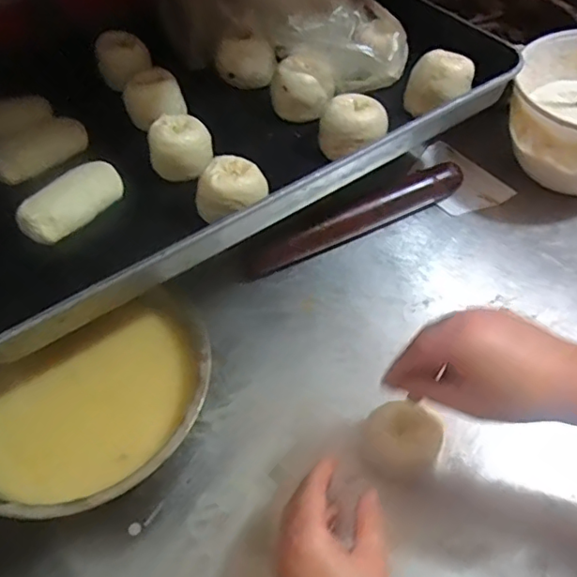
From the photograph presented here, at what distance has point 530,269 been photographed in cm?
59.4

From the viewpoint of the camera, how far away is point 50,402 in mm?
486

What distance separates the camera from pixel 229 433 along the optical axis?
50.5 centimetres

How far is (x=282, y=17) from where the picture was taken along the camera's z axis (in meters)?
0.607

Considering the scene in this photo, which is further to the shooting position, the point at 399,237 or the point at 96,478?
the point at 399,237

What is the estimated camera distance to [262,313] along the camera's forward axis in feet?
1.875

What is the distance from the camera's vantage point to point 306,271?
60.5 cm

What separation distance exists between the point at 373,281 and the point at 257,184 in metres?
0.176

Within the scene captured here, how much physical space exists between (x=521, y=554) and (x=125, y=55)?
24.93 inches

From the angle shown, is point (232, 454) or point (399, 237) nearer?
point (232, 454)

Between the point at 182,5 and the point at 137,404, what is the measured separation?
0.467m

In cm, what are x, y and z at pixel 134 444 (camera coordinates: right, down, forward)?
(-12.6, 12.8, 45.4)

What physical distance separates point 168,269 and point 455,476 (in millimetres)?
297

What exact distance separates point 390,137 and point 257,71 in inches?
8.12

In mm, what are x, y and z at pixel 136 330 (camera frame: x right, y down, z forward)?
(-143, 40, 523)

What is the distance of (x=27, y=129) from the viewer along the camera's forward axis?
583 mm

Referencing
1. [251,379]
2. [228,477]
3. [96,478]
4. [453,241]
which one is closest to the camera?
[96,478]

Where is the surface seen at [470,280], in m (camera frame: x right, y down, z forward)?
(0.192, -0.008, 0.586)

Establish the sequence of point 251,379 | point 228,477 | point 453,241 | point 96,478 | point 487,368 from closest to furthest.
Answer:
point 487,368 < point 96,478 < point 228,477 < point 251,379 < point 453,241

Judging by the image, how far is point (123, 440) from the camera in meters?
0.457

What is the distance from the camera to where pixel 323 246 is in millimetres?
621

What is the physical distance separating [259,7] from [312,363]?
1.257 feet
